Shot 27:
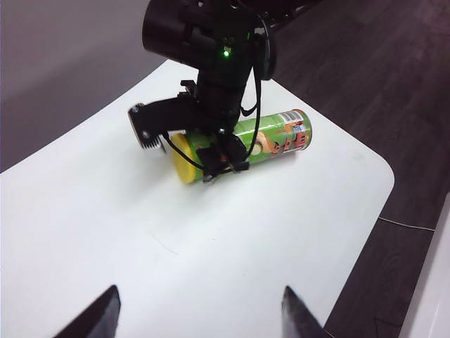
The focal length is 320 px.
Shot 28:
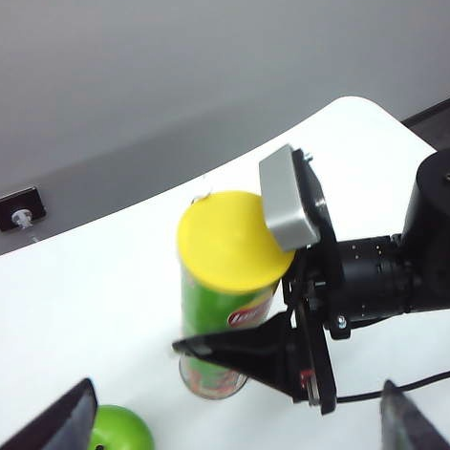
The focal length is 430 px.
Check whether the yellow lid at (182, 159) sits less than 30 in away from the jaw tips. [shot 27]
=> yes
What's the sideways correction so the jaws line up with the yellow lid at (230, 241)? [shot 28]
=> left 0.8 in
